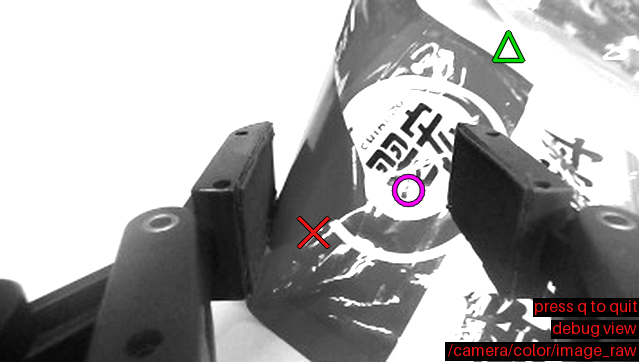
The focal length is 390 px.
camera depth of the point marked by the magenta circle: 134mm
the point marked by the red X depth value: 113mm
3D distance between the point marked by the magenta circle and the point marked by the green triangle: 99mm
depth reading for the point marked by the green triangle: 178mm
